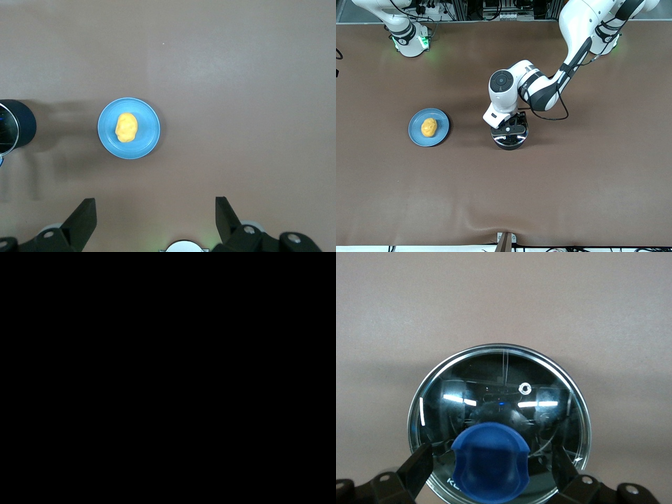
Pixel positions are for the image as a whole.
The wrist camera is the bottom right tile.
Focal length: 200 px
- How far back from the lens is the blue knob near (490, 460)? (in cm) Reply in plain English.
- Roughly 14.8 cm.
